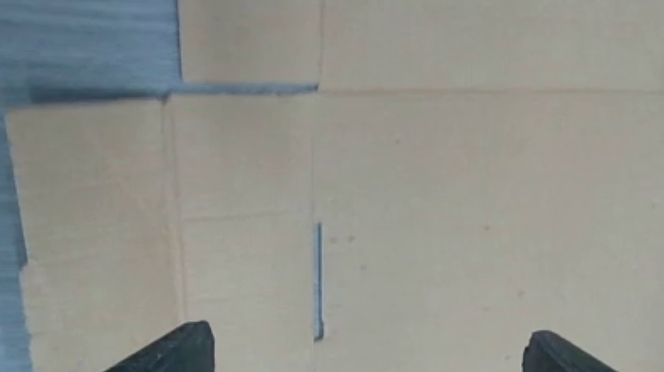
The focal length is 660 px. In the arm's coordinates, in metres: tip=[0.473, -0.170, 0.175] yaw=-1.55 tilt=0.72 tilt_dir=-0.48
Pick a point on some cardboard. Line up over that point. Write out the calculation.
Cardboard: pixel (339, 19)
Where the gripper would land: (228, 205)
Gap right in the image ≈ 0.052 m
Gap up in the image ≈ 0.080 m
Image right, in the arm's axes = (cos(yaw), sin(yaw)) = (cos(-1.55), sin(-1.55)) = (0.021, -1.000)
Image up, in the arm's axes = (-sin(yaw), cos(yaw)) = (1.000, 0.021)
Move = gap right · image right + gap up · image up = 0.052 · (0.021, -1.000) + 0.080 · (1.000, 0.021) = (0.081, -0.050) m
New position = tip + move = (0.473, -0.170) + (0.081, -0.050) = (0.554, -0.220) m
Length of the move = √(0.081² + (-0.050)²) = 0.095 m
Already lined up (within 0.02 m)? 0.095 ≥ 0.02, so no
